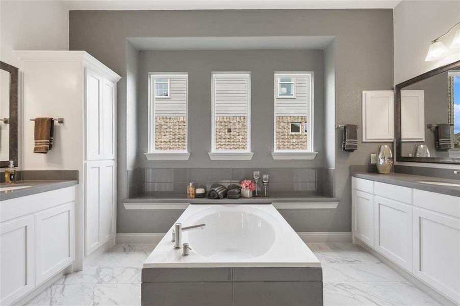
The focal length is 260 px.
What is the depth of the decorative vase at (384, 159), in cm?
297.3
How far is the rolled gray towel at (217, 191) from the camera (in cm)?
315.8
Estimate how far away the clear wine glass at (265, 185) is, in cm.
327.0
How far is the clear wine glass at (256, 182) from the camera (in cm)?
331.1
